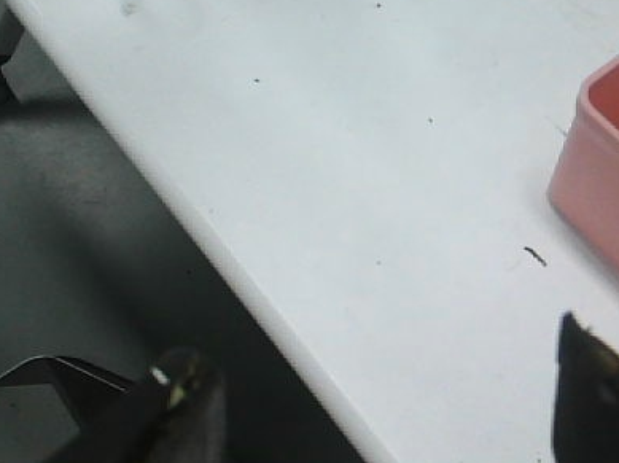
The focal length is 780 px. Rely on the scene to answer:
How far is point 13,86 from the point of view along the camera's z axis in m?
1.300

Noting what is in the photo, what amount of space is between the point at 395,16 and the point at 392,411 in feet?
0.808

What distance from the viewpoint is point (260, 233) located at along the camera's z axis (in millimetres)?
431

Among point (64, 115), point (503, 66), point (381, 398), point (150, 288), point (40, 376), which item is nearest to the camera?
point (381, 398)

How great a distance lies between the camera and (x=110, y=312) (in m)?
1.155

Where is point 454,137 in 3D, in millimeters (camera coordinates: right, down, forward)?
(85, -55, 456)

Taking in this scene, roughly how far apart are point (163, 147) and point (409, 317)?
16.9 cm

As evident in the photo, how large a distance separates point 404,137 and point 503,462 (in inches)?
7.33

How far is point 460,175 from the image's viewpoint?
44.6 centimetres

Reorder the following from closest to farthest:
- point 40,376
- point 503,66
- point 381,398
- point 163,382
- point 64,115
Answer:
point 163,382 → point 381,398 → point 503,66 → point 40,376 → point 64,115

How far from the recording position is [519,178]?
1.459ft

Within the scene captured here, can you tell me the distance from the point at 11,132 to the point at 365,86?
0.942m

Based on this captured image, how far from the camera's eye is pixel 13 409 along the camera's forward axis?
0.817 meters

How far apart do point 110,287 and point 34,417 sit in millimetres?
343

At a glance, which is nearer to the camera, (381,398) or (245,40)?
(381,398)

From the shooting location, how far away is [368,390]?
1.302 feet

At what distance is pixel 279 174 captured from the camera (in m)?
0.445

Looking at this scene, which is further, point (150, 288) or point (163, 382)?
point (150, 288)

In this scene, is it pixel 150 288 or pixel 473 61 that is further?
pixel 150 288

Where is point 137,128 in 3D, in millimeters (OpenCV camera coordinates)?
(-98, -60, 456)

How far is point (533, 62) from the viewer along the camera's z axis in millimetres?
477

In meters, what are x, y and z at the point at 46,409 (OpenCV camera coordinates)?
(-0.279, 0.189, 0.882)

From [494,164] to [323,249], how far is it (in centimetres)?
11.3
